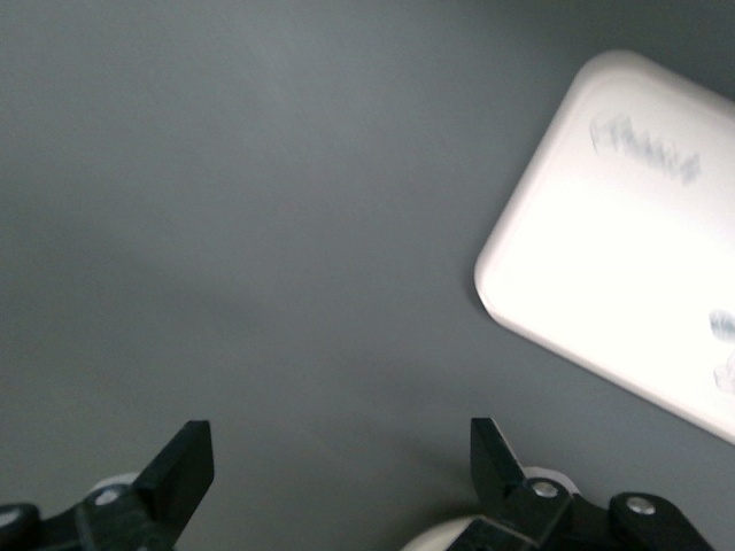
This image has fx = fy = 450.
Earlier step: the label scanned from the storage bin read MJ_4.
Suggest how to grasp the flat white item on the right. grip it gently by an edge
Current distance from fingertips to the tray at (x=620, y=277) in m? Tell me briefly. 0.290 metres.
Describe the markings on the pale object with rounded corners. faint bluish-grey scribbles
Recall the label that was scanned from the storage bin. MJ_4
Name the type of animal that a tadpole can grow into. A tadpole can grow into a frog.
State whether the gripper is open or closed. The gripper is open, with its two fingers spread apart.
